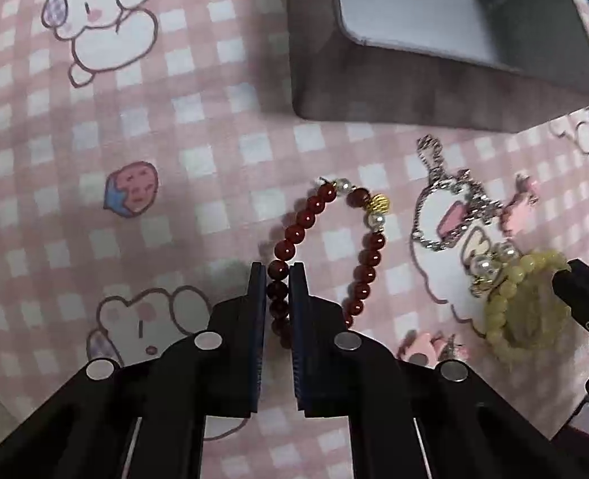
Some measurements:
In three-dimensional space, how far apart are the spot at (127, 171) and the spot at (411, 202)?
It's about 5.1 inches.
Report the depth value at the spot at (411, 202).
The spot at (411, 202) sits about 6.2 inches away.
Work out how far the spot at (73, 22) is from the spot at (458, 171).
Looks like 8.4 inches.
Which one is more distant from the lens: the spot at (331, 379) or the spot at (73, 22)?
The spot at (73, 22) is more distant.
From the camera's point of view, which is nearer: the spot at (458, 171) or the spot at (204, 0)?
The spot at (204, 0).
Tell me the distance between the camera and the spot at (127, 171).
It's 5.2 inches away.
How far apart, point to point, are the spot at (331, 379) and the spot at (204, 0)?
Best guess: 6.6 inches.
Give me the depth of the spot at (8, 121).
Approximately 4.7 inches.
